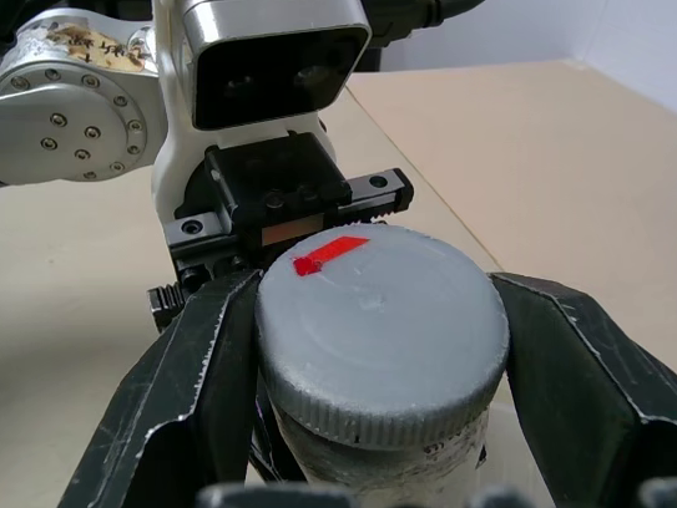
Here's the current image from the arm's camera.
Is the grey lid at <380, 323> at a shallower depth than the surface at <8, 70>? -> yes
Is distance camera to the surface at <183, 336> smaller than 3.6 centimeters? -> no
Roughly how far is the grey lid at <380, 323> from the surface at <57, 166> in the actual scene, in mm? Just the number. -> 172
